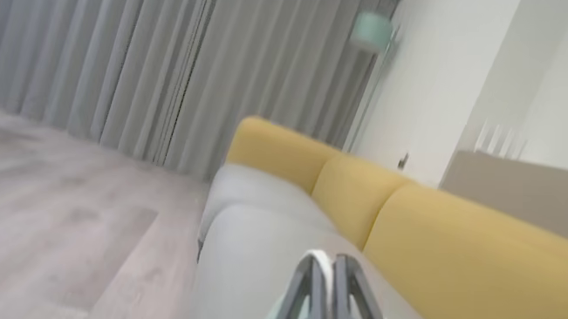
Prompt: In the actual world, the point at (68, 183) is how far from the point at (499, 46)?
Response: About 2.22 m

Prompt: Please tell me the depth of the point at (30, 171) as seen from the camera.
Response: About 2.28 m

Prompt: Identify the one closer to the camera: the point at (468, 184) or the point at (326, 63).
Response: The point at (468, 184)

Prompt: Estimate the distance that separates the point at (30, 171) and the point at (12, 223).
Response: About 0.76 m

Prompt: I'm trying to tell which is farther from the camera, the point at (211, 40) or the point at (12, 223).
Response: The point at (211, 40)

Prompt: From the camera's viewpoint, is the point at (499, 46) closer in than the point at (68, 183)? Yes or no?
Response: Yes

